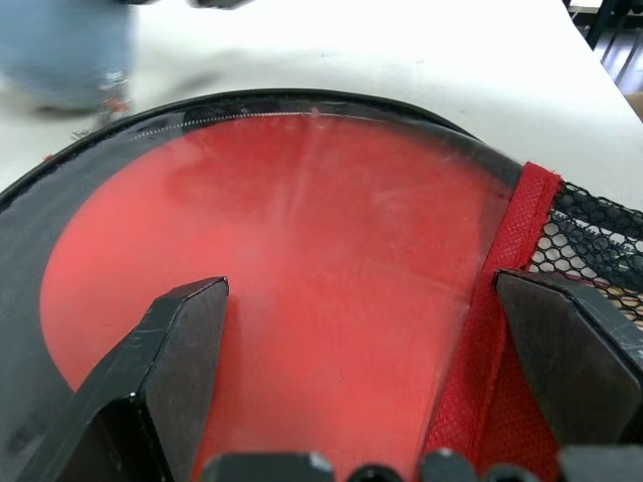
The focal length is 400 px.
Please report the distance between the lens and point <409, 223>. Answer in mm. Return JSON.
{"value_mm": 126}
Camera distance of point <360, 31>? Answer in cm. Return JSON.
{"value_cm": 30.0}
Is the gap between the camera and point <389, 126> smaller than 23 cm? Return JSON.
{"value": true}
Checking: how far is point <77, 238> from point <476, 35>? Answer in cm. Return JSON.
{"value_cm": 30.6}
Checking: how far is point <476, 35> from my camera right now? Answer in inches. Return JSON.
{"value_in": 11.8}
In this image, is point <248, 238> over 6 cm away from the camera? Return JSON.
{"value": true}
